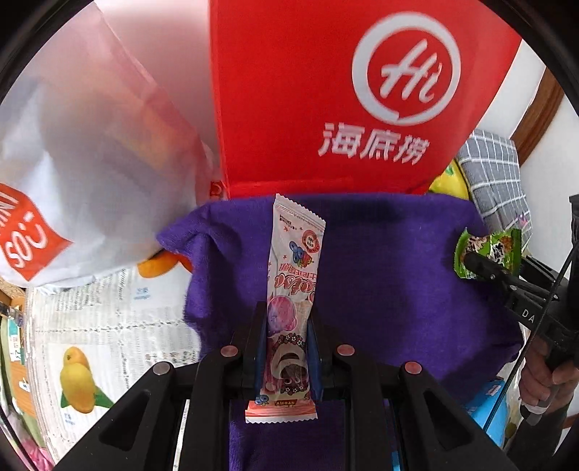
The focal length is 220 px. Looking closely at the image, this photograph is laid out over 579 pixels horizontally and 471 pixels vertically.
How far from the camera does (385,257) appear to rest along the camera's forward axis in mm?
198

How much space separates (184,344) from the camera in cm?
14.4

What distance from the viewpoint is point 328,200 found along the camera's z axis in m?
0.180

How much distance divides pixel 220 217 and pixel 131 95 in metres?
0.109

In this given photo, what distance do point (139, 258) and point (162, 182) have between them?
7.2 centimetres

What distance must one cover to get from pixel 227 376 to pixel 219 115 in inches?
4.82

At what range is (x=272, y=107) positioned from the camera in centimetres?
10.3

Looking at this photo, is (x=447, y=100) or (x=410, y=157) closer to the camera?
(x=447, y=100)

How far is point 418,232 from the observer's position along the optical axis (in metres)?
0.216

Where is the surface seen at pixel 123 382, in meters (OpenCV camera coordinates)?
(-0.130, 0.105, 0.119)

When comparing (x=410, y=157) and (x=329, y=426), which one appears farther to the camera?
(x=410, y=157)

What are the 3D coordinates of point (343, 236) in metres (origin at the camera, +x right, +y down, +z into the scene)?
(0.053, -0.014, 0.199)

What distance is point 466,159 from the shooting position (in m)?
0.209

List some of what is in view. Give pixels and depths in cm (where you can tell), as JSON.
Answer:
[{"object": "purple cloth", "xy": [397, 275], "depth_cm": 19.1}, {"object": "fruit-print sheet", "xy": [91, 344]}, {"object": "long pink-and-white snack bar wrapper", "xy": [292, 289], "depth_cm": 10.7}, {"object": "blue packet", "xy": [484, 399]}, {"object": "white Miniso plastic bag", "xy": [83, 174]}]

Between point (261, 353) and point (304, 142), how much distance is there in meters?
0.124

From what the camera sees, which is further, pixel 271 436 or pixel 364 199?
pixel 364 199

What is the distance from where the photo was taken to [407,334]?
165 mm

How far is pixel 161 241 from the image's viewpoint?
141 millimetres
